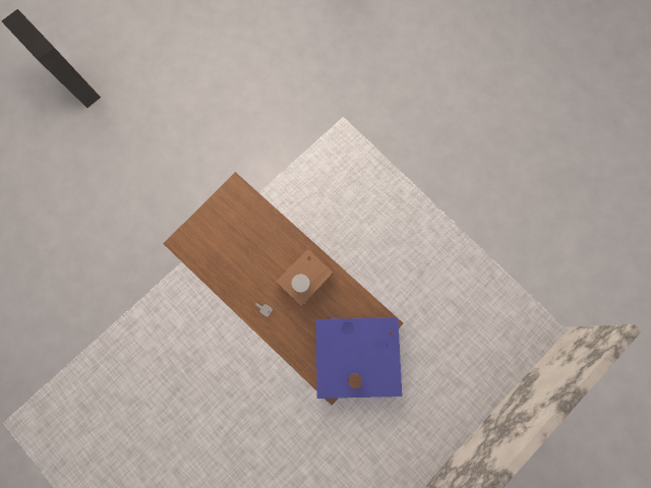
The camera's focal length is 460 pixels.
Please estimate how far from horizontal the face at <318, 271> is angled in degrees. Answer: 0
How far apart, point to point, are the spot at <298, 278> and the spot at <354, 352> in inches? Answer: 9.0
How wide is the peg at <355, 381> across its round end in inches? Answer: 1.3
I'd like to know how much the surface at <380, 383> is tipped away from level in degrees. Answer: 0
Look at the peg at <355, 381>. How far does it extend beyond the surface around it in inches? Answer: 0.7
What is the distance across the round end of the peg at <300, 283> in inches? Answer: 1.8
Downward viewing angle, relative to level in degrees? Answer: 79
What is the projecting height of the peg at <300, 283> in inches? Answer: 1.3
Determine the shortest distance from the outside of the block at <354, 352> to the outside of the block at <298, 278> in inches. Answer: 1.9
